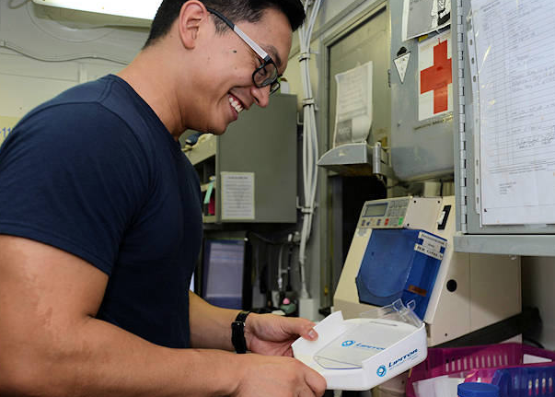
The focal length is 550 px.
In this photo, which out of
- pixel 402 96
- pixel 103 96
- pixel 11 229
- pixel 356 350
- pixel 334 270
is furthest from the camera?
pixel 334 270

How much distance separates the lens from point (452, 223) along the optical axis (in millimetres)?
1406

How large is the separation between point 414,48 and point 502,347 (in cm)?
85

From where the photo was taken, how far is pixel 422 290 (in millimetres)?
1386

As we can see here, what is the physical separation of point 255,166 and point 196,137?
0.82 m

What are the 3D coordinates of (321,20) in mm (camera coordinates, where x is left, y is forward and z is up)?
(-216, 2673, 866)

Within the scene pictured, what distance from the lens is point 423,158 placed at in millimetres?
1508

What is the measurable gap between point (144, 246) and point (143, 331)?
0.54ft

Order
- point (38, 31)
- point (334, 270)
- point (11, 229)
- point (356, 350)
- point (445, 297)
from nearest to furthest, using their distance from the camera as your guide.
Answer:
point (11, 229)
point (356, 350)
point (445, 297)
point (334, 270)
point (38, 31)

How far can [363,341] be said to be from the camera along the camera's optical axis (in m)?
1.11

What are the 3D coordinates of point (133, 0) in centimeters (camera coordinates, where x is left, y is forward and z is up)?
(72, 277, 99)

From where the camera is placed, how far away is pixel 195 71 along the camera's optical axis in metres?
1.06

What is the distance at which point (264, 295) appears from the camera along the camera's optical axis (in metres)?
3.07

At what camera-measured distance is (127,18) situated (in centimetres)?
322

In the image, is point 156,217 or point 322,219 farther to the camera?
point 322,219

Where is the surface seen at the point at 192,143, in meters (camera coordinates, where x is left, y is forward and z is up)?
(0.52, 3.42, 0.34)

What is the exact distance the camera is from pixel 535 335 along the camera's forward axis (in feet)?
4.90

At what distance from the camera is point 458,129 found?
3.68ft

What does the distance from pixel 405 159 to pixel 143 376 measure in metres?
1.03

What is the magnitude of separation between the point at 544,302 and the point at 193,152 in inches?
88.2

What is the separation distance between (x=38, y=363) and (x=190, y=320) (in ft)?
2.09

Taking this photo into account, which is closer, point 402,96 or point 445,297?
point 445,297

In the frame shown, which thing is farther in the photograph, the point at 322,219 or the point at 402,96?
the point at 322,219
